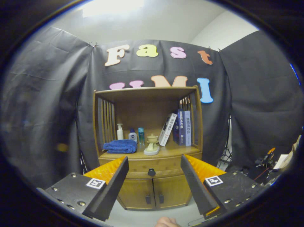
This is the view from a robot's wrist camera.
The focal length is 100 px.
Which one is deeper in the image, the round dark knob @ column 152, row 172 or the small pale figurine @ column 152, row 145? small pale figurine
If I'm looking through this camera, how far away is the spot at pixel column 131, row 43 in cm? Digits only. 103.3
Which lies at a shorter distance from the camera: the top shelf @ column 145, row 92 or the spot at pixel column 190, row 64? top shelf @ column 145, row 92
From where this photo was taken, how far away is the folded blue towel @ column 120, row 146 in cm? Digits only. 51.9
